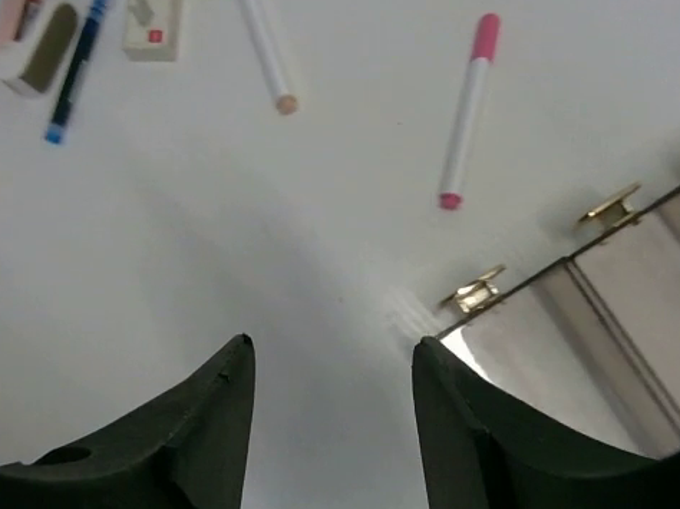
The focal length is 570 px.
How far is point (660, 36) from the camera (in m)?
0.33
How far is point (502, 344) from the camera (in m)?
0.31
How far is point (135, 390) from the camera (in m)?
0.33
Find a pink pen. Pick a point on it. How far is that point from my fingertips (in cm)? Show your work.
Where the fingertips would meet: at (334, 351), depth ≈ 14.9 cm
Pink pen: at (488, 26), depth ≈ 34.1 cm
Ahead = object depth - fingertip depth = 34.1 - 14.9 = 19.2 cm
Right of the fingertips ≈ 9.0 cm
Down from the fingertips ≈ -16.9 cm
Distance = sqrt(ahead^2 + right^2 + down^2) = sqrt(19.2^2 + 9.0^2 + (-16.9)^2) = 27.1 cm
